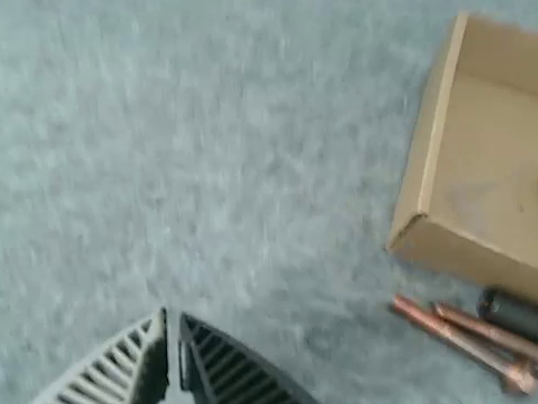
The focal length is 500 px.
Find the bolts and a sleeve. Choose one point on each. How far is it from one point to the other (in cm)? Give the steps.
Bolts: pixel (477, 349), depth ~ 23.0 cm
Sleeve: pixel (519, 311), depth ~ 23.1 cm
Gap in the image plane ~ 2.6 cm
Depth gap = 23.1 - 23.0 = 0.1 cm
Total distance = sqrt(gap in the image plane**2 + depth gap**2) = sqrt(2.6**2 + 0.1**2) = 2.6 cm
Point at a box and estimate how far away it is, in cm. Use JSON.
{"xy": [476, 257], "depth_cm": 22.8}
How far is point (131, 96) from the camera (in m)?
0.290
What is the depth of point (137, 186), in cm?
26.7
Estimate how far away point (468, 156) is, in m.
0.268
